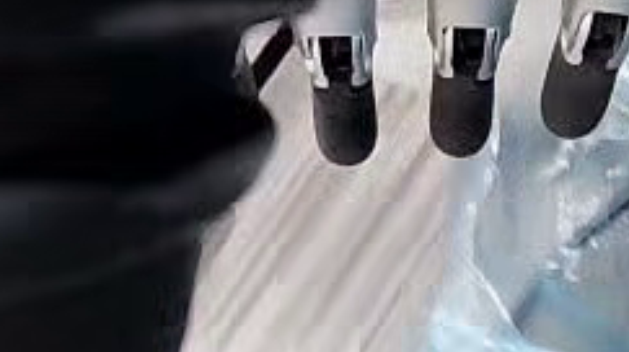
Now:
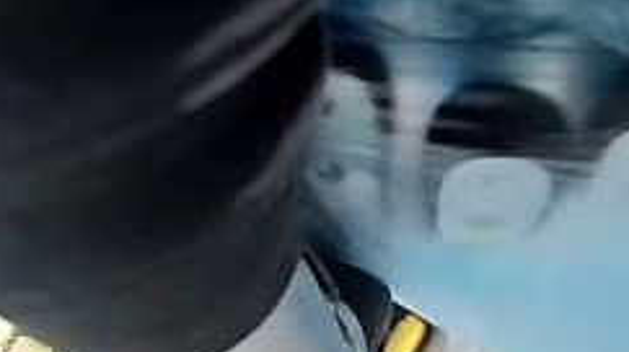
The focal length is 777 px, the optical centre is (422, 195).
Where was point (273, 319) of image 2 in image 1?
on the gripper
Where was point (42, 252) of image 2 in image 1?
on the gripper
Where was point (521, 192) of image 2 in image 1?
moved
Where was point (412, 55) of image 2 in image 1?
moved
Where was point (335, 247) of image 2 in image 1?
on the gripper
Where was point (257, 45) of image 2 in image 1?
on the gripper
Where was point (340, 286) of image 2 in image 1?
on the gripper
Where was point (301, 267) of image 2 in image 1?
on the gripper
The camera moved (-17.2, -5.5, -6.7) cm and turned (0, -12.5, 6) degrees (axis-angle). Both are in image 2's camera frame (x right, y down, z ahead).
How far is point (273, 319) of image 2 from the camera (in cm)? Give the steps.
Same point in image 1: it moves with the camera, so can't triangulate
Depth by eye ≈ 9.3 cm
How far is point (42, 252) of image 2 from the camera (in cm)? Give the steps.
Same point in image 1: it moves with the camera, so can't triangulate
Depth by eye ≈ 7.1 cm
